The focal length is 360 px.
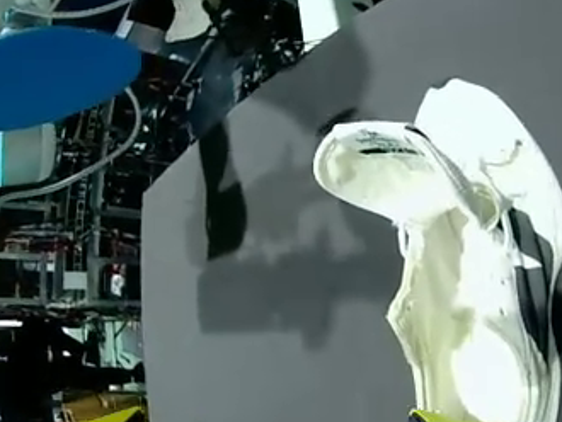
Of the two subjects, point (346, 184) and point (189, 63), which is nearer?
point (346, 184)

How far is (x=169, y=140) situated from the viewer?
2.812m

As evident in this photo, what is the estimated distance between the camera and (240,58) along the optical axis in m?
2.308

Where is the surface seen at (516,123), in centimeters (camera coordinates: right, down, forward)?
(15.8, -6.9, 20.5)

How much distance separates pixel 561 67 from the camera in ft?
0.690

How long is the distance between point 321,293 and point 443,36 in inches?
11.96

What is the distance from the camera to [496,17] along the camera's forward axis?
0.259m

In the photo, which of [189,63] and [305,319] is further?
[189,63]

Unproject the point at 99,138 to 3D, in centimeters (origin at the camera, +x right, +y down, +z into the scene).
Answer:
(-129.7, -57.8, 235.7)

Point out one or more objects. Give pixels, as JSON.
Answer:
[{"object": "shoe", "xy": [467, 271]}]

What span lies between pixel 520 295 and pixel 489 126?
0.116 m

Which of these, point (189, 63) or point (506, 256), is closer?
point (506, 256)

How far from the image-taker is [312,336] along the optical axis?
0.382 meters

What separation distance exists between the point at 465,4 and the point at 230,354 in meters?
0.548

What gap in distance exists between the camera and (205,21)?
192.1cm

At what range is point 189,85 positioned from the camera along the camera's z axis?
2.840 m

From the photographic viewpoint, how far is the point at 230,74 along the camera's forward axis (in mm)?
2400

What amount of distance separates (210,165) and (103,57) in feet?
1.466
